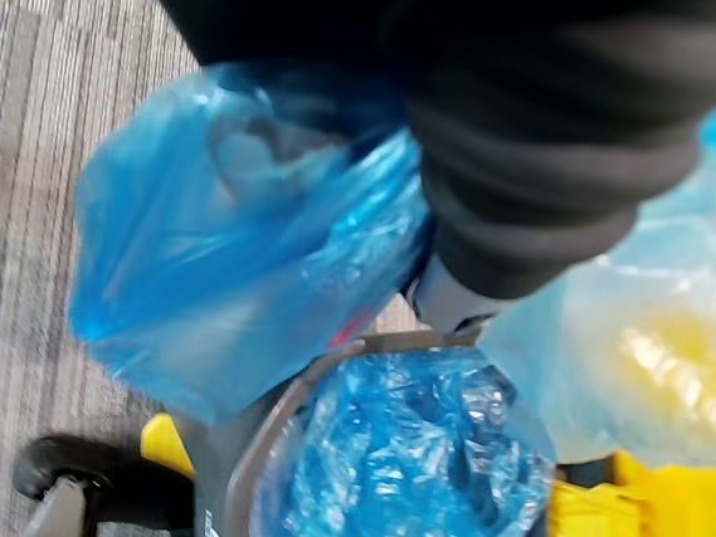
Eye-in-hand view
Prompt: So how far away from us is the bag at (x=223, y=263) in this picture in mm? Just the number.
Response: 79

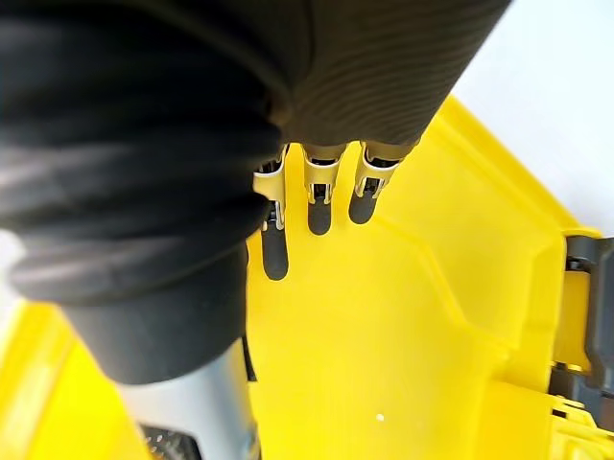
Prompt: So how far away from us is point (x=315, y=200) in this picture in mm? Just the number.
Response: 148

